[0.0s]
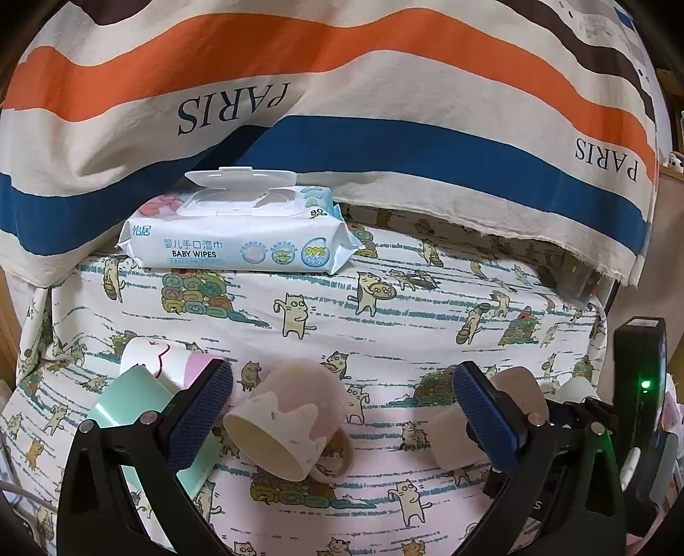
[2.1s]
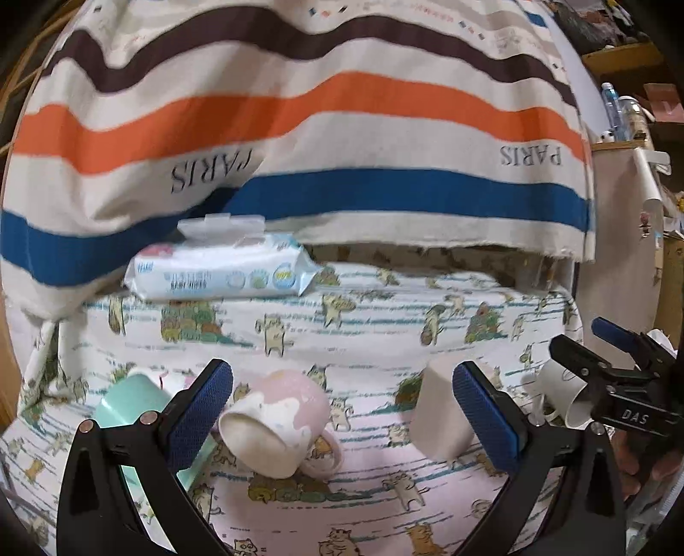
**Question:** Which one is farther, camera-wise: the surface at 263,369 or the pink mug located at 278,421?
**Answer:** It's the surface at 263,369.

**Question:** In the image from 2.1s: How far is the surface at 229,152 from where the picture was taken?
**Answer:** I'd say 273 mm.

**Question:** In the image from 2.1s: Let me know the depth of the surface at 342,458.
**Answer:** It's roughly 221 mm from the lens.

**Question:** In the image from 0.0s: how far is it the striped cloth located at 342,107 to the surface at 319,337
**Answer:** It's about 229 mm.

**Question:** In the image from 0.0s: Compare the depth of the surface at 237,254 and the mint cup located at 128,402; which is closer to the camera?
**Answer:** The mint cup located at 128,402, I think.

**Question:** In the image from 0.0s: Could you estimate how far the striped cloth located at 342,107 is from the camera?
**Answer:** 212 mm, roughly.

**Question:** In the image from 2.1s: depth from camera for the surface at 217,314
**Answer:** Estimated at 263 mm.

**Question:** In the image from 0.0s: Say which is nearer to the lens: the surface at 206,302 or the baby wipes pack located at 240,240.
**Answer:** The baby wipes pack located at 240,240.

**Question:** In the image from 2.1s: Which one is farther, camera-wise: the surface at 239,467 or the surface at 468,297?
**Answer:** The surface at 468,297 is the more distant one.

